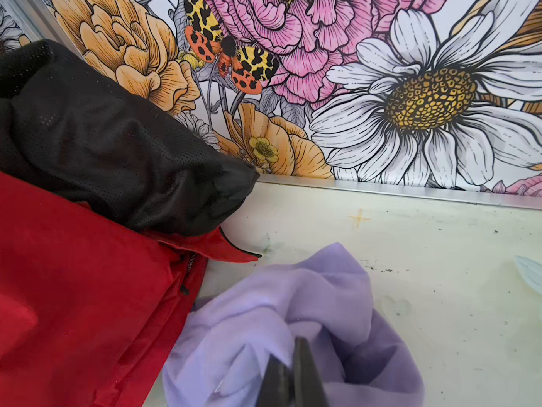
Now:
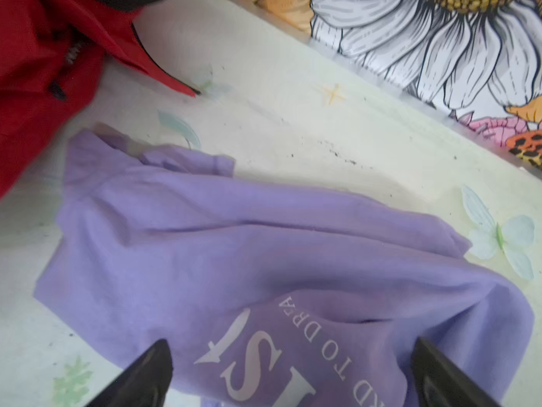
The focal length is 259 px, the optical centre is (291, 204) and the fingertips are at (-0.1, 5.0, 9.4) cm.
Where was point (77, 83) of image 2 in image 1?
[193, 279]
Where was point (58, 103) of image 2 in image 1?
[184, 296]
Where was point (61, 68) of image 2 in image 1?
[186, 274]
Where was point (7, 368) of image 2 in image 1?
out of view
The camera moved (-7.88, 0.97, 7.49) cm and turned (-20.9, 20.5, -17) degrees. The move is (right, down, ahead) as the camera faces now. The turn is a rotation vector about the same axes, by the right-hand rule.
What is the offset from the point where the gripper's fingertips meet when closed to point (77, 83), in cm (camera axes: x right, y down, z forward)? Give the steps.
In image 1: (193, 279)
Lens distortion: small, but non-square pixels can throw off triangulation
Depth by eye ≈ 20.9 cm
Right of the camera ≈ -17.3 cm
Down from the camera ≈ -9.2 cm
Offset = (right, down, depth) − fingertips = (-17.3, -9.2, 20.9) − (-0.1, 5.0, 9.4) = (-17.2, -14.2, 11.5) cm
Between the fingers? no
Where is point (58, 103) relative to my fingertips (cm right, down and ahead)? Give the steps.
In image 1: (184, 296)
Lens distortion: small, but non-square pixels can throw off triangulation
Depth by eye ≈ 19.7 cm
Right of the camera ≈ -17.7 cm
Down from the camera ≈ -7.3 cm
Offset = (right, down, depth) − fingertips = (-17.7, -7.3, 19.7) − (-0.1, 5.0, 9.4) = (-17.6, -12.3, 10.3) cm
Between the fingers? no
